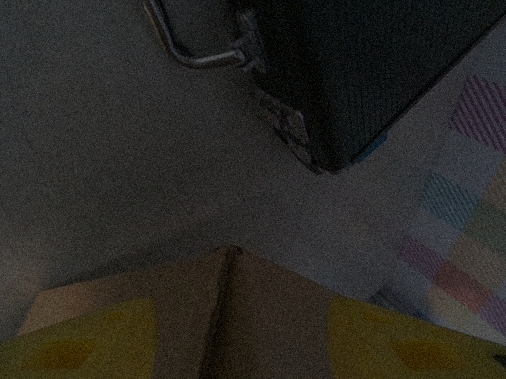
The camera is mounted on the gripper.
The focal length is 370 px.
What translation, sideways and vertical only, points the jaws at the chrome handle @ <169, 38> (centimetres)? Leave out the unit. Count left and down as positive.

3.3, -5.4

